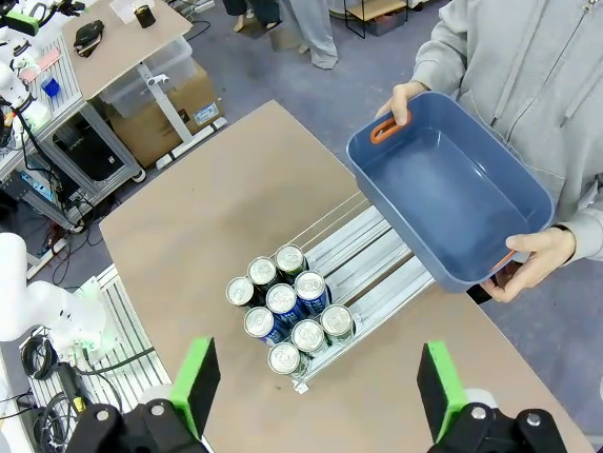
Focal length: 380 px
- excess range of the surface at column 387, row 47 relative to the surface at column 499, row 438 (feet): 7.1
- the surface at column 332, row 59 camera distance (feet): 7.2
- distance between the surface at column 332, row 59 and the surface at column 127, row 89 (feet): 4.0
- viewer distance to the surface at column 166, row 286 (feet): 2.7
